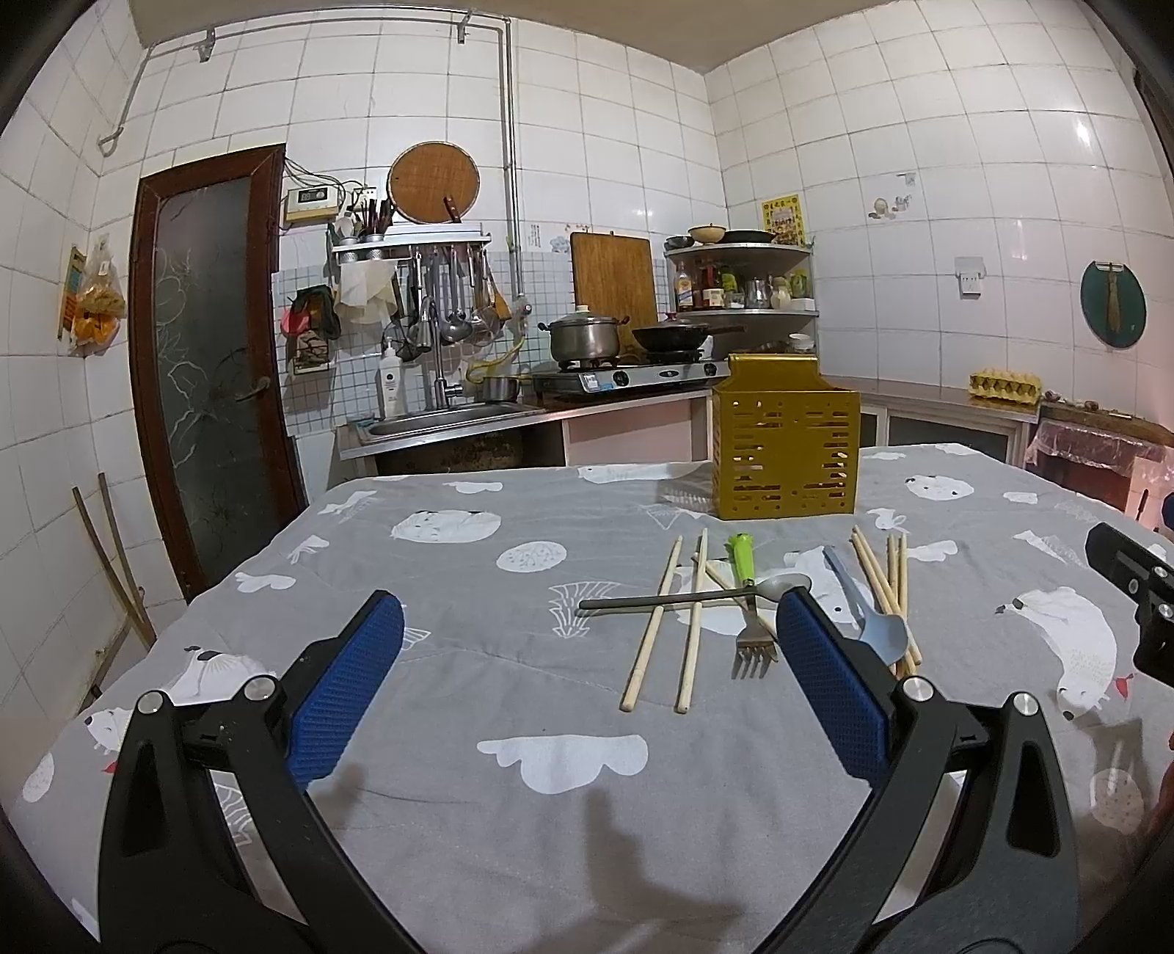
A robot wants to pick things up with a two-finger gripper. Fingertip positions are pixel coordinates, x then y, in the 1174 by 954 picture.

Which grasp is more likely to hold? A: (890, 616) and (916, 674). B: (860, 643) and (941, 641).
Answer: B

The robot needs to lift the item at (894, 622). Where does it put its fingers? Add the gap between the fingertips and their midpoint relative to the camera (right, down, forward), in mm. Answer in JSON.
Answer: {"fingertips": [[878, 642], [927, 644]], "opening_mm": 35, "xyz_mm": [191, 106, 211]}

